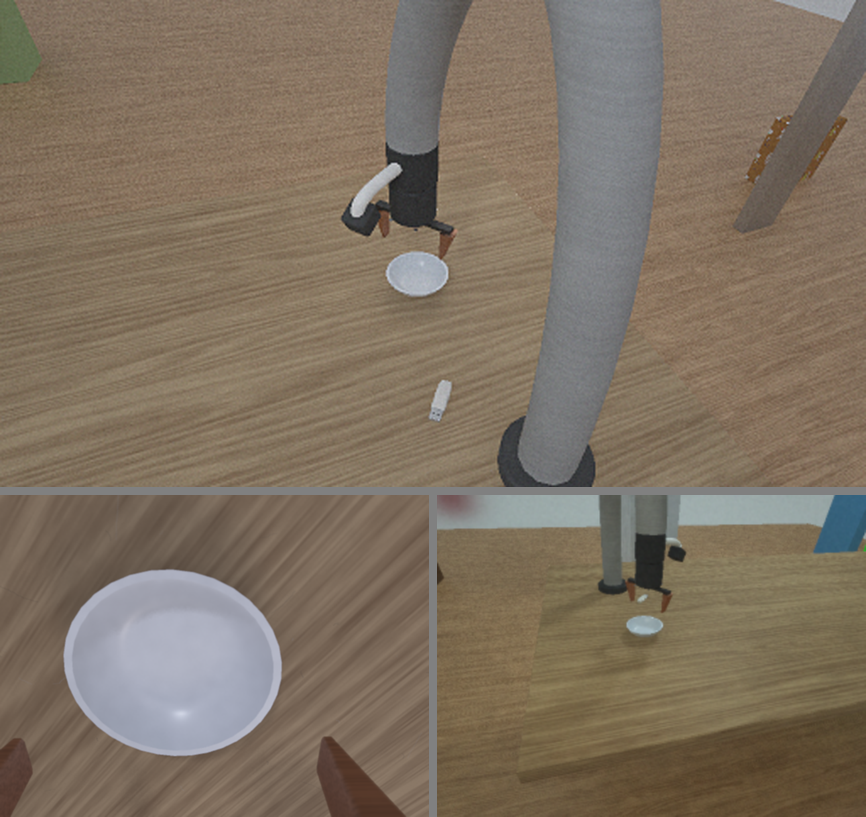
### Report the depth value at the bowl at (172, 663).
a: 94 millimetres
b: 168 millimetres
c: 52 millimetres
b: 168 millimetres

### How far is the spot at (234, 584) away from the bowl at (172, 663)?
a: 42 millimetres
b: 81 millimetres
c: 156 millimetres
a: 42 millimetres

### Guess how far the spot at (214, 572) is from the lens.
a: 153 millimetres
b: 247 millimetres
a: 153 millimetres

